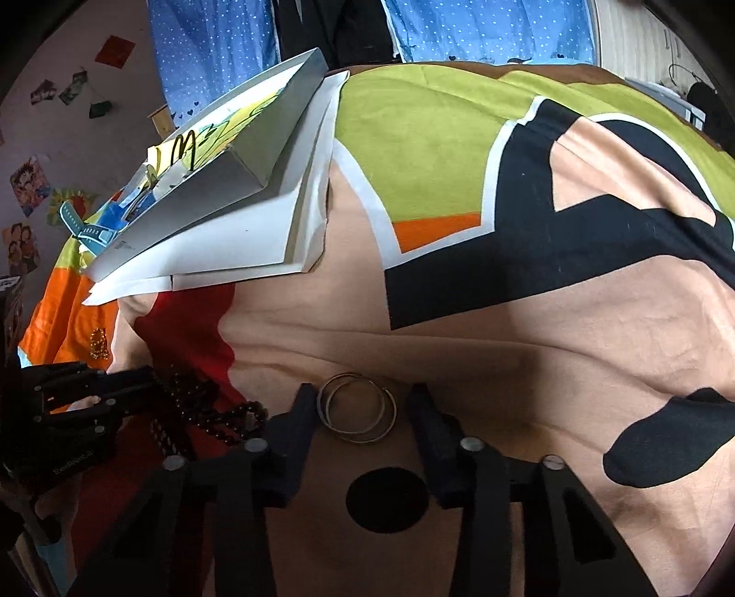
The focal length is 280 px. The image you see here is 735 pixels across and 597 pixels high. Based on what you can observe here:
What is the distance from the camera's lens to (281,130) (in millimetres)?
155

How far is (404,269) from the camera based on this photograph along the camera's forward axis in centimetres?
14.7

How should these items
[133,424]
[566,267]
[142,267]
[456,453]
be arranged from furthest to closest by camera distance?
[142,267]
[133,424]
[566,267]
[456,453]

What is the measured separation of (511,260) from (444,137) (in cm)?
9.0

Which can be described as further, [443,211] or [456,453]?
[443,211]

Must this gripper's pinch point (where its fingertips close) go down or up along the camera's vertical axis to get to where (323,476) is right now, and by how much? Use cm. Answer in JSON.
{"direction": "down", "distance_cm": 2.4}

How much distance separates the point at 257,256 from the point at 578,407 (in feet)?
0.584

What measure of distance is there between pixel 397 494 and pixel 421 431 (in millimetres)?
24

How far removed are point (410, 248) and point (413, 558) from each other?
14.6 centimetres

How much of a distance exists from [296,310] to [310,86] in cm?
21.0

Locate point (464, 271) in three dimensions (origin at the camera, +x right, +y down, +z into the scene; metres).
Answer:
(0.052, -0.025, 0.136)

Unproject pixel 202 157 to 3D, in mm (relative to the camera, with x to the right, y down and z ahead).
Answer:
(-177, -180, 237)

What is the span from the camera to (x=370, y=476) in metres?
0.090

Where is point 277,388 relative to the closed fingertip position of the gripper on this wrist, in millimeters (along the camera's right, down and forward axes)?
(-43, -3, 2)

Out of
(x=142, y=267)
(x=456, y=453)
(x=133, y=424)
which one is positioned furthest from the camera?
(x=142, y=267)

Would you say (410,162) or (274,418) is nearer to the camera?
(274,418)

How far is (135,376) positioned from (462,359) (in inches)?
7.94

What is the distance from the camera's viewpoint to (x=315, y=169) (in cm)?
16.8

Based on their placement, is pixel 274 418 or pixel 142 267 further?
pixel 142 267

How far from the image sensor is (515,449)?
0.087m

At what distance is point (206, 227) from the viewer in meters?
0.173

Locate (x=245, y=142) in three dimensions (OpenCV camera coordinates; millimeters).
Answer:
(-66, -99, 125)

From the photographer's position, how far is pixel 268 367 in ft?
0.450

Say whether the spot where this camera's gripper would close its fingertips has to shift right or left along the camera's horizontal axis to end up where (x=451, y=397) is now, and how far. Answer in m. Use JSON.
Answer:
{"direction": "right", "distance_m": 0.034}

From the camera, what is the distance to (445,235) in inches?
5.84

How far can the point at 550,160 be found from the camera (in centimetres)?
12.6

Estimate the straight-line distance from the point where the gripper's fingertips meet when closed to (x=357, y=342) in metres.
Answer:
0.027
